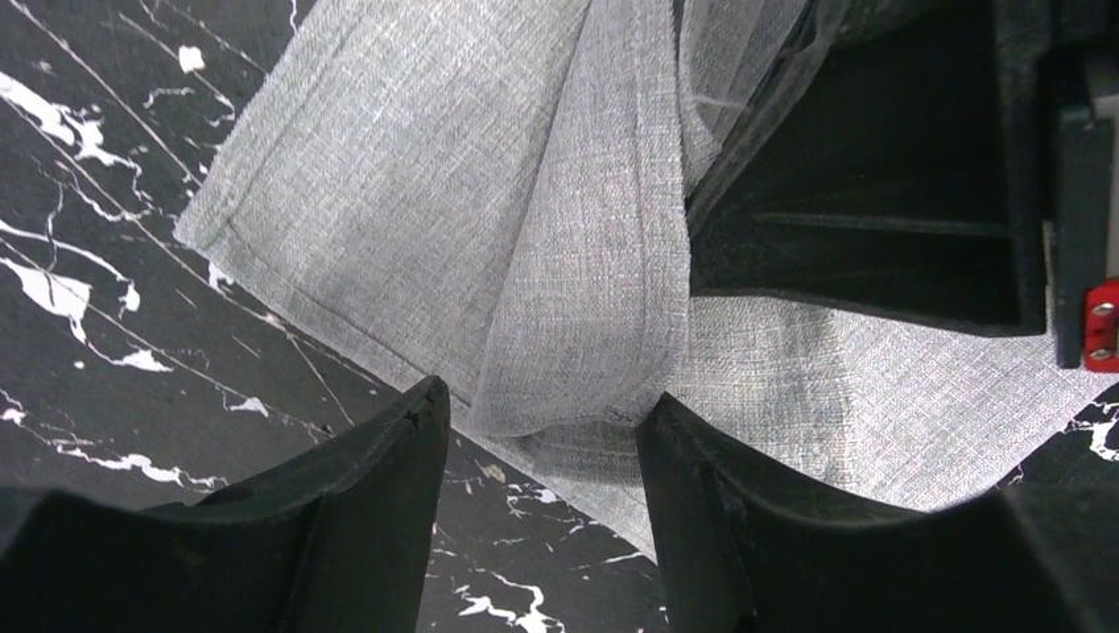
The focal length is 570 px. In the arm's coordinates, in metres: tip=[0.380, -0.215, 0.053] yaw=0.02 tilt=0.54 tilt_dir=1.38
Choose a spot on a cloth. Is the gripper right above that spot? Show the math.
Cloth: pixel (471, 148)
Spot straight below the gripper: (537, 378)
Offset right in the picture ≈ -0.016 m
Offset up in the picture ≈ 0.058 m
Picture right, in the arm's axes = (cos(yaw), sin(yaw)) = (cos(0.02), sin(0.02)) = (1.000, 0.020)
Picture up, in the arm's axes = (-sin(yaw), cos(yaw)) = (-0.020, 1.000)
Move = offset right · picture right + offset up · picture up = -0.016 · (1.000, 0.020) + 0.058 · (-0.020, 1.000) = (-0.017, 0.058) m
Goal = tip + move = (0.380, -0.215) + (-0.017, 0.058) = (0.363, -0.157) m
Length of the move = √((-0.017)² + 0.058²) = 0.060 m
Lined up (within 0.02 m)? 0.060 ≥ 0.02, so no
